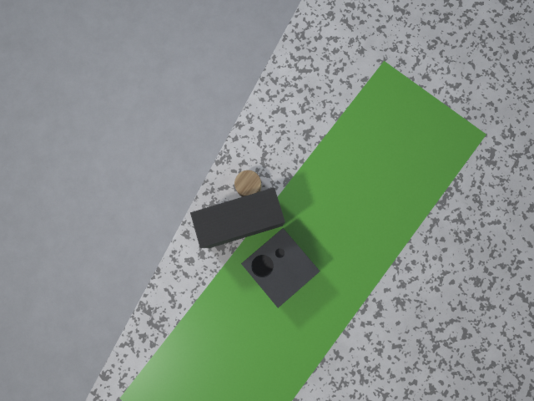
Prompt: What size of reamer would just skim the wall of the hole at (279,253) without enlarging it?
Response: 1.4 centimetres

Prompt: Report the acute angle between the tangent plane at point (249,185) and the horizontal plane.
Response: 0°

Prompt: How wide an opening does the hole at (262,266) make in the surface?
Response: 3.2 centimetres

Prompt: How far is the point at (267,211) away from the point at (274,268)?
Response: 8.8 centimetres

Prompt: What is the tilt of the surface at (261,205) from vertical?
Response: 90°

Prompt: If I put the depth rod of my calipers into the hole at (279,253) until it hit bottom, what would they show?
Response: 1.0 centimetres

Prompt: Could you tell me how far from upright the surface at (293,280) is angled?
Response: 90°

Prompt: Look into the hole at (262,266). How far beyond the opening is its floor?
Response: 3.3 centimetres

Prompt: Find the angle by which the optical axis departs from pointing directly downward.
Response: 7°

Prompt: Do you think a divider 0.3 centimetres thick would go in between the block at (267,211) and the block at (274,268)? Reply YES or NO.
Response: YES

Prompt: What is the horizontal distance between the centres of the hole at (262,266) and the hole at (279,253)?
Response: 3.1 centimetres

